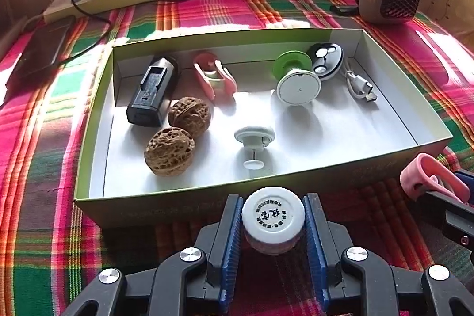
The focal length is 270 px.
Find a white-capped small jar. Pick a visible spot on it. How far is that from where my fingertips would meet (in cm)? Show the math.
Where the fingertips would meet: pixel (270, 203), depth: about 13.1 cm
White-capped small jar: pixel (274, 217), depth: about 10.9 cm
Ahead = object depth - fingertip depth = 10.9 - 13.1 = -2.2 cm
Right of the fingertips: about 0.1 cm
Down from the fingertips: about 0.0 cm
Distance = sqrt(ahead^2 + right^2 + down^2) = sqrt((-2.2)^2 + 0.1^2 + 0.0^2) = 2.2 cm
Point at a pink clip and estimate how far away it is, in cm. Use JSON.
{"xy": [214, 75], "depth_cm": 21.6}
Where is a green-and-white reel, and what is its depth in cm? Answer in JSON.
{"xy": [296, 79], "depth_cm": 19.8}
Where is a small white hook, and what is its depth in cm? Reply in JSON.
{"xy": [254, 141], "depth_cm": 17.0}
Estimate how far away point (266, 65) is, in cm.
25.0
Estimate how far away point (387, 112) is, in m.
0.226
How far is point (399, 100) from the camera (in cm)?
22.1
